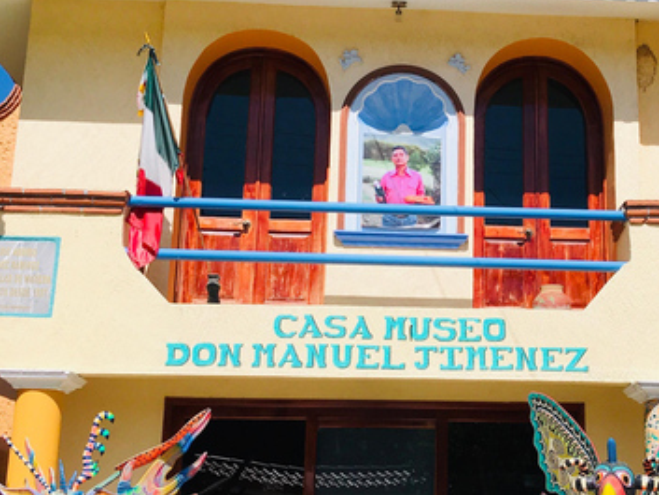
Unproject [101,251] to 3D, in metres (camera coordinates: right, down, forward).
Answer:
(-1.90, 0.04, 9.82)

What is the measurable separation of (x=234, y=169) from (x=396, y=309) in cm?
285

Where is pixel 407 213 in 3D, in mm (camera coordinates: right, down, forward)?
(738, -315, 10598)

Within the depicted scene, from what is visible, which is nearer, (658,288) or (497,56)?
(658,288)

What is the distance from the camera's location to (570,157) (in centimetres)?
1170

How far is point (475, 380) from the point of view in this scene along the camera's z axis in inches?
378

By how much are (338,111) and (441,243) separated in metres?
1.70

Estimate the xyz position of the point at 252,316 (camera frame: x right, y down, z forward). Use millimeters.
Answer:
(-647, 594, 9800)

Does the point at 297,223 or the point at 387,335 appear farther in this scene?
the point at 297,223

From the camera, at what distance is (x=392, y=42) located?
11.5m

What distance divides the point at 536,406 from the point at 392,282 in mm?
3247

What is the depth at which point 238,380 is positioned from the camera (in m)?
10.5

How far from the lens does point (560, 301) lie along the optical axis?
10711 mm

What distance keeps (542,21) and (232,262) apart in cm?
398

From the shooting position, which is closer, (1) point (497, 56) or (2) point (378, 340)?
(2) point (378, 340)

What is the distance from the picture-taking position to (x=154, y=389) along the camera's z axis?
10.8 metres

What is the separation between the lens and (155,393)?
10.8 meters

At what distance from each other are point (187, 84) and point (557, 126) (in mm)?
3816

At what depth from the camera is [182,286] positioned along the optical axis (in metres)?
11.5

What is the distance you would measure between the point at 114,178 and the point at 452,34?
367 centimetres

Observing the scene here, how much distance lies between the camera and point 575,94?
466 inches
